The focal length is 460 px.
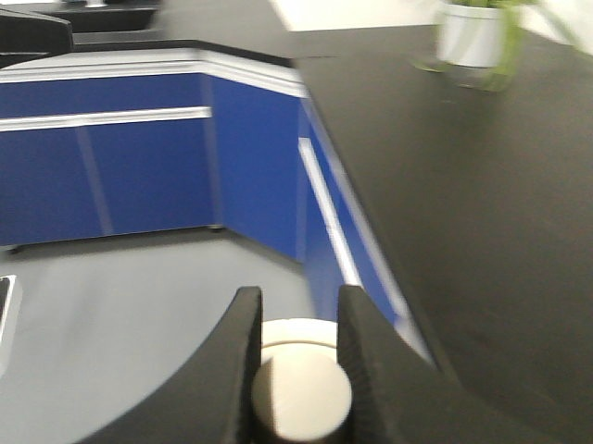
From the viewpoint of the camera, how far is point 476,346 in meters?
0.39

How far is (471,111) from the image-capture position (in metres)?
0.85

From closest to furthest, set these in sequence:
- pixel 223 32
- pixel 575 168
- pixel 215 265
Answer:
pixel 575 168
pixel 223 32
pixel 215 265

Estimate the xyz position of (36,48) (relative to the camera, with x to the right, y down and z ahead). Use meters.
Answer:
(-0.184, -0.112, 0.325)

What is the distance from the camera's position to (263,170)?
1.45 m

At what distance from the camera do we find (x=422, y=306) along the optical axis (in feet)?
1.41

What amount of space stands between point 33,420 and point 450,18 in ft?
4.52

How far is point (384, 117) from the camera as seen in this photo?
827 mm

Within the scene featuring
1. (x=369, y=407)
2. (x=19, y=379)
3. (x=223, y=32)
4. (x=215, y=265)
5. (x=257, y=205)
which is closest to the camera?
(x=369, y=407)

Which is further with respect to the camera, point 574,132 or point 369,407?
point 574,132

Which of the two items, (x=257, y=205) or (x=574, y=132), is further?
(x=257, y=205)

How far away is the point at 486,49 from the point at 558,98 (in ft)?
0.62

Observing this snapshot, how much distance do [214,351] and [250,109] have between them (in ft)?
4.37

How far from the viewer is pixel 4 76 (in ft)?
4.36

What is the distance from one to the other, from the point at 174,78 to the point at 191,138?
0.20 m

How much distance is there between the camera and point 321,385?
91mm

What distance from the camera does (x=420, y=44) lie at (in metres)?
1.28

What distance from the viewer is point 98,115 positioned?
4.666ft

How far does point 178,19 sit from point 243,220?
730 millimetres

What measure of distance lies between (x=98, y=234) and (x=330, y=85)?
1090 millimetres

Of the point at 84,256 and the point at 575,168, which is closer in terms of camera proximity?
the point at 575,168

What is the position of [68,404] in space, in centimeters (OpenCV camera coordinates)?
(-58.8, 50.4, 118.4)

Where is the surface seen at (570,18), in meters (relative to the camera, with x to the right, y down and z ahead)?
(0.727, -0.507, 1.248)
